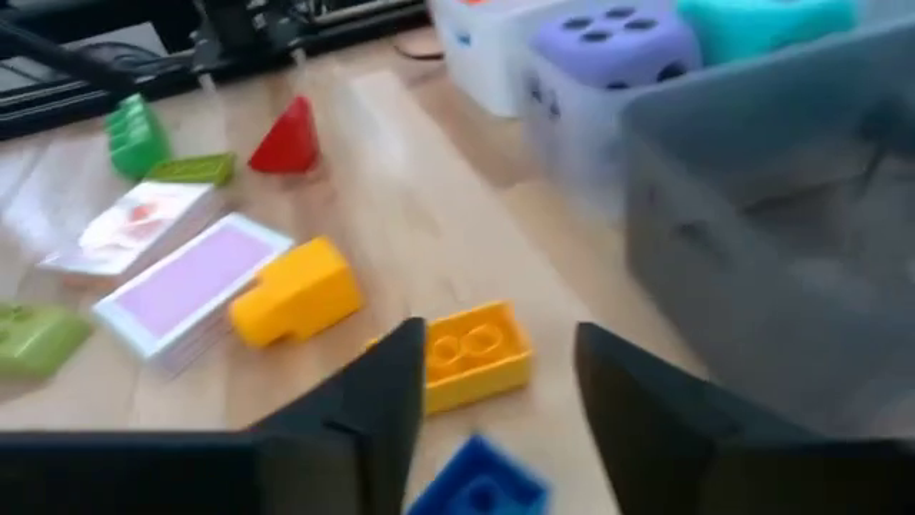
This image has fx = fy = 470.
**Question:** Give me the side offset to the die @ [745, 29], measured from the fingertips.
**Answer:** 14.2 cm right

**Question:** How far must you still advance to be level with the pink-backed card pack @ [163, 309]?
**Answer:** 12.2 cm

**Question:** For the tool to point directly at the die @ [745, 29], does it move up or down in the camera picture?
**Answer:** Up

**Question:** How far is the grey bin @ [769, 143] from where the picture was taken?
**Answer:** 24.1 cm

**Question:** how far is the yellow brick @ [303, 295] off the gripper centerline, left or right?
**Answer:** 8.5 cm left

**Question:** gripper has to go left to reach the grey bin?
**Answer:** No

**Question:** Need the left-right offset of the pink-backed card pack @ [163, 309] wrt the fingertips.
**Answer:** 16.5 cm left

